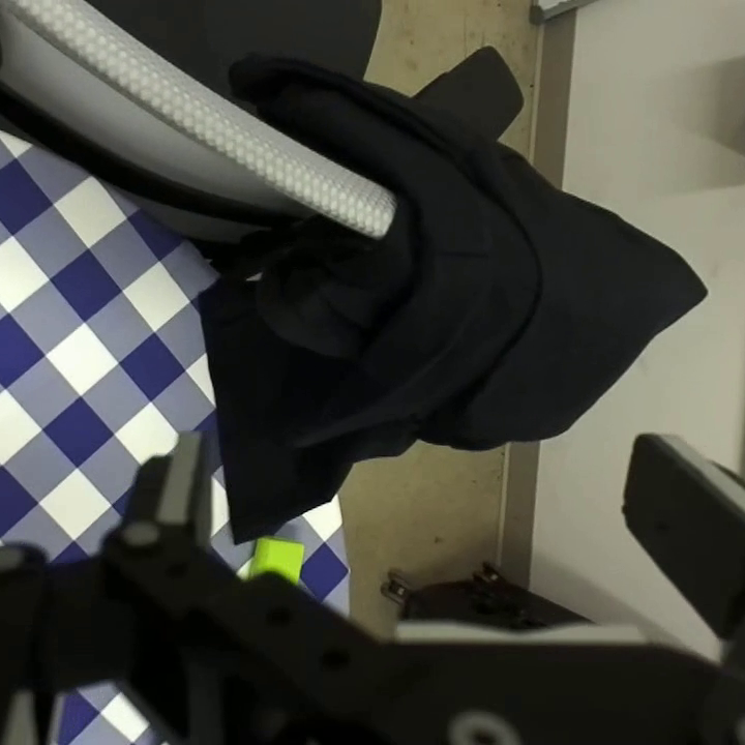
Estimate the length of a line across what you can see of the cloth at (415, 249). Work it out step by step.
Real span ~ 22.0 cm
Endpoints: (360, 82), (482, 448)
Span in the image = sqrt((482 - 360)**2 + (448 - 82)**2) = 386 px
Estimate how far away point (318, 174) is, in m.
0.30
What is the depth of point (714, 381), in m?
1.28
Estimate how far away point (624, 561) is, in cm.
145.3
